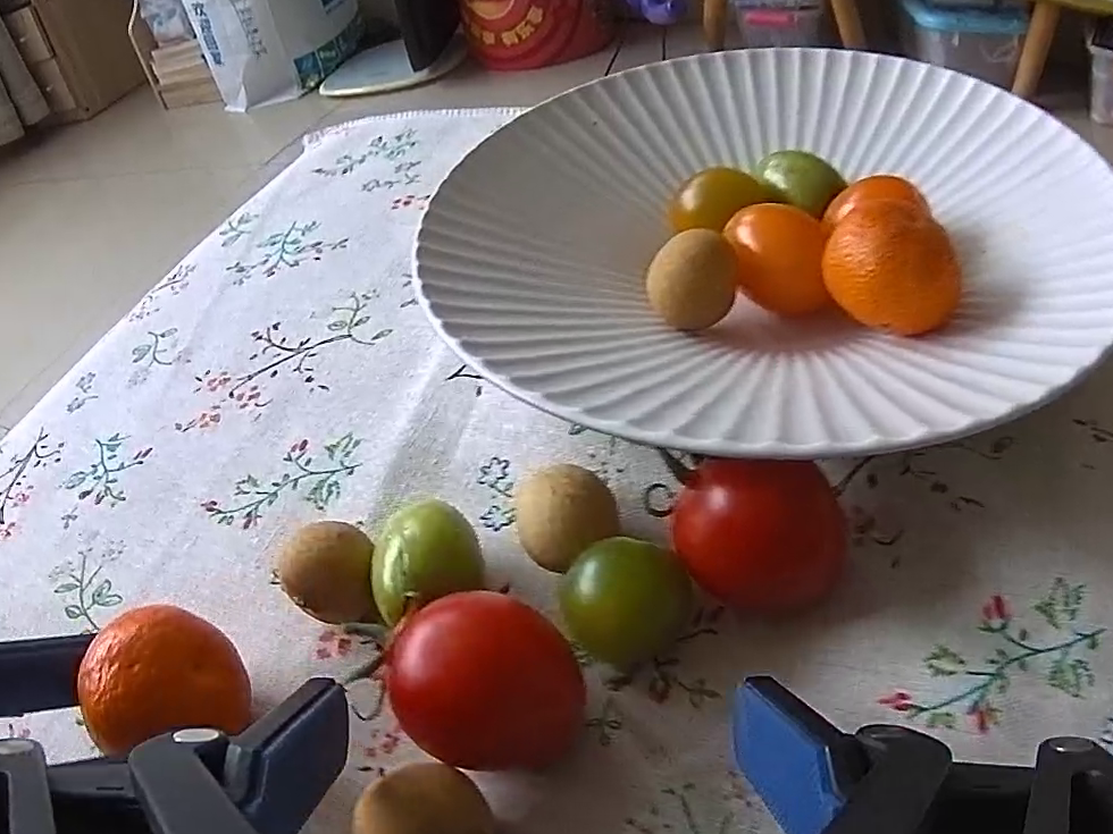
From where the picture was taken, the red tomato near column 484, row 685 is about 5.8 inches away.
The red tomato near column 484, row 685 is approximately 1.5 inches in width.
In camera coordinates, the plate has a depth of 9.7 inches.
